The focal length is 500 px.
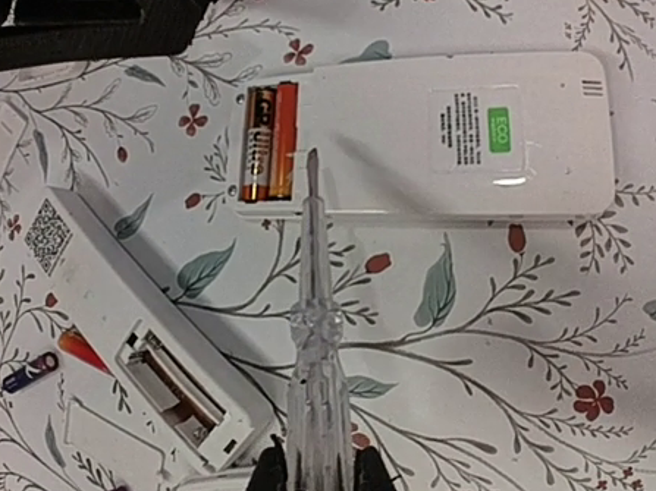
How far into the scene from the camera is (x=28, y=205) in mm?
241

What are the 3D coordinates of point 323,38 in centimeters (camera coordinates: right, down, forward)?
(-0.2, -8.3, 19.0)

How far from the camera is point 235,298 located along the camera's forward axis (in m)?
0.19

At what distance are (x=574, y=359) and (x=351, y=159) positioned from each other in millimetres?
102

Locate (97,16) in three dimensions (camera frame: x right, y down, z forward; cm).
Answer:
(-6.4, -6.2, 11.8)

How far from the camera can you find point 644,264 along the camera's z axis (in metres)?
0.14

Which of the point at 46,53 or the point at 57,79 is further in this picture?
the point at 57,79

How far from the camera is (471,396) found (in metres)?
0.16

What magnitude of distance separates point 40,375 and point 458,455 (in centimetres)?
20.0

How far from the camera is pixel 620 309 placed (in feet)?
0.48

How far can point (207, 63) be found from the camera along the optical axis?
0.21m

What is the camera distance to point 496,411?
0.520 feet

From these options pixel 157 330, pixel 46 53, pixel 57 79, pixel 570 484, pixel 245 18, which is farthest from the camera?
pixel 57 79

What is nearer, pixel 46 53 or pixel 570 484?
pixel 46 53

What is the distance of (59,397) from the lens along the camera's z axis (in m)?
0.22

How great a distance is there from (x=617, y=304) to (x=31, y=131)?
0.30 metres

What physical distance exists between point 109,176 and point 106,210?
0.054 feet

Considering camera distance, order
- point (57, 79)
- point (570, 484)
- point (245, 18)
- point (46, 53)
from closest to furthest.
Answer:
point (46, 53)
point (570, 484)
point (245, 18)
point (57, 79)

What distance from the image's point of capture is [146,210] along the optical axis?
0.21 meters

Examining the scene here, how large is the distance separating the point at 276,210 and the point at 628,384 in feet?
0.45

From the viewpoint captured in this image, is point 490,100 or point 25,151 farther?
point 25,151

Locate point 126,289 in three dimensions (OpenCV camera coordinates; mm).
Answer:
(-79, 18, 187)

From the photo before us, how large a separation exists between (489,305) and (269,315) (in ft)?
0.27
